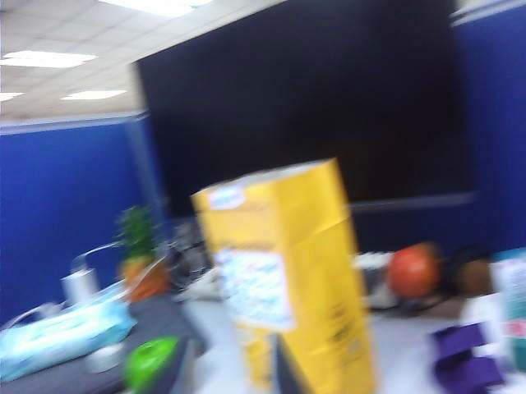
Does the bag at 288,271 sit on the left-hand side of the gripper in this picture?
no
